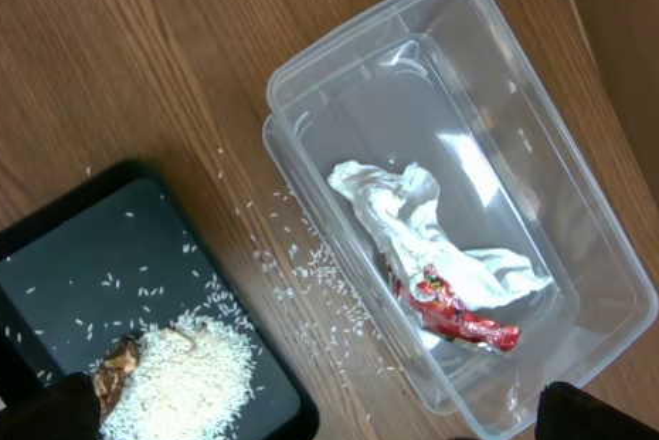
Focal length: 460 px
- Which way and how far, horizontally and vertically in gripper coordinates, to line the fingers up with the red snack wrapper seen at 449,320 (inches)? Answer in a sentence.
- The in-plane displacement from the gripper axis to the red snack wrapper seen at 449,320 amounts to 4.4 in right and 6.7 in down.
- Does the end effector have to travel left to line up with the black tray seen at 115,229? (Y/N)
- Y.
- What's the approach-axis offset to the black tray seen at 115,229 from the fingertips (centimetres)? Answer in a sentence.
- The along-axis distance from the fingertips to the black tray seen at 115,229 works out to 27.7 cm.
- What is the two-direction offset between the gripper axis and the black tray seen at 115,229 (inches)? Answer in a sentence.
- The alignment correction needed for the black tray seen at 115,229 in the gripper's frame is 6.8 in left and 3.6 in down.
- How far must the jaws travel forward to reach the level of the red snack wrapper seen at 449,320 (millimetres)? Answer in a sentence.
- Along where the gripper points, the separation between its tips and the red snack wrapper seen at 449,320 is 259 mm.
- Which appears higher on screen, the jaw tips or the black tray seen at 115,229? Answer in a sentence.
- In the camera image, the black tray seen at 115,229 appears higher than the jaw tips.
